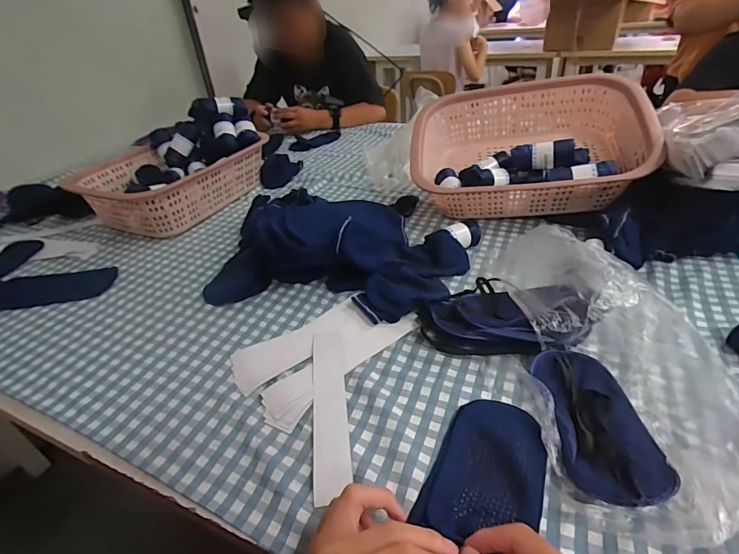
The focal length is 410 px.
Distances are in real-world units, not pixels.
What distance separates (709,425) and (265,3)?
53.61 inches

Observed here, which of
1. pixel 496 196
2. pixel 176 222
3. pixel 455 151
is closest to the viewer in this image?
pixel 496 196

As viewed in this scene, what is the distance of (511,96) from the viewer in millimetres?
795

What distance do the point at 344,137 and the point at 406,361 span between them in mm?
910

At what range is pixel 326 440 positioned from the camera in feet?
1.277

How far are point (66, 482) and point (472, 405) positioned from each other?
3.725 ft

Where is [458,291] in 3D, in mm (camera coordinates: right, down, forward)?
(126, 21, 581)

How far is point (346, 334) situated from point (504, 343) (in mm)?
190

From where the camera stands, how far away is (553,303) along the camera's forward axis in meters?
0.473

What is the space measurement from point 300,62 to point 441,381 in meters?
1.309

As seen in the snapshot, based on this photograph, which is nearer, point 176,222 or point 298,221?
point 298,221

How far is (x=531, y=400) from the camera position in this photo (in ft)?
1.338

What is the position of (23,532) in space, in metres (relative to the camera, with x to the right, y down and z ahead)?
(-0.834, 0.616, 0.983)

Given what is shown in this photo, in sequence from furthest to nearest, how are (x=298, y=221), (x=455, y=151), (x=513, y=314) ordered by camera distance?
(x=455, y=151), (x=298, y=221), (x=513, y=314)

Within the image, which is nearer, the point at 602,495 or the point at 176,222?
the point at 602,495

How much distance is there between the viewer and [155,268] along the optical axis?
68.9 cm

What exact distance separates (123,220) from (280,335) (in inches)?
17.31

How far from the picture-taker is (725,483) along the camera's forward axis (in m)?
0.297

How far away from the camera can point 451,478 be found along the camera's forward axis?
1.141 feet

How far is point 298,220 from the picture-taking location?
0.593 metres

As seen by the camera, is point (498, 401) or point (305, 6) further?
point (305, 6)

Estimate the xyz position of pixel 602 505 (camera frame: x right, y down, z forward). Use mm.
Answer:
(183, 180, 321)

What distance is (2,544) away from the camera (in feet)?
3.145
